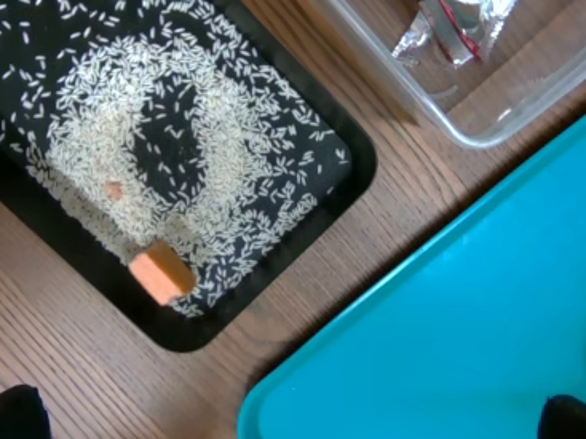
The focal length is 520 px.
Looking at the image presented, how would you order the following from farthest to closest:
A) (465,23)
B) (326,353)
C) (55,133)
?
(326,353) > (55,133) > (465,23)

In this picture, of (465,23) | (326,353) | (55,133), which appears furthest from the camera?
(326,353)

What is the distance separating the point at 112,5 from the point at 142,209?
0.435 feet

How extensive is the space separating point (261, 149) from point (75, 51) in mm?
135

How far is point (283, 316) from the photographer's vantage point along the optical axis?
37.0cm

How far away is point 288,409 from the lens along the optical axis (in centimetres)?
37.8

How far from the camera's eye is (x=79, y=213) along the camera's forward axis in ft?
1.157

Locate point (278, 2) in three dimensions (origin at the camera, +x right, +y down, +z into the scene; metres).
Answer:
(-0.009, -0.140, 0.337)

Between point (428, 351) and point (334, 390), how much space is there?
0.074 m

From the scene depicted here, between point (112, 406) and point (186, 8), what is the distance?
11.13 inches

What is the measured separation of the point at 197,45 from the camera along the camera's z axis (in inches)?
13.30

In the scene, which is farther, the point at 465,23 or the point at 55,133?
the point at 55,133

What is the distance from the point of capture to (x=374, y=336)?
14.59 inches

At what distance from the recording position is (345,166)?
35.2cm

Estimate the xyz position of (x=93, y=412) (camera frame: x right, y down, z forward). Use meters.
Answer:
(-0.147, 0.142, 0.377)

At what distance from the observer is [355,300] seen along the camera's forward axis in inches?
13.95

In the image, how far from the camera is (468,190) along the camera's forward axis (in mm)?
358

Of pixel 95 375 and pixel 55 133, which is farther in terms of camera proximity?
pixel 95 375

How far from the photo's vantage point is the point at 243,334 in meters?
0.371

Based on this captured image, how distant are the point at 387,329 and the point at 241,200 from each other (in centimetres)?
13.8

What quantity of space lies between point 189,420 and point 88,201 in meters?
0.174

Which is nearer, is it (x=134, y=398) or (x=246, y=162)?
(x=246, y=162)

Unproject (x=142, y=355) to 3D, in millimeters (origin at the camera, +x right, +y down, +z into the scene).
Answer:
(-108, 98, 372)
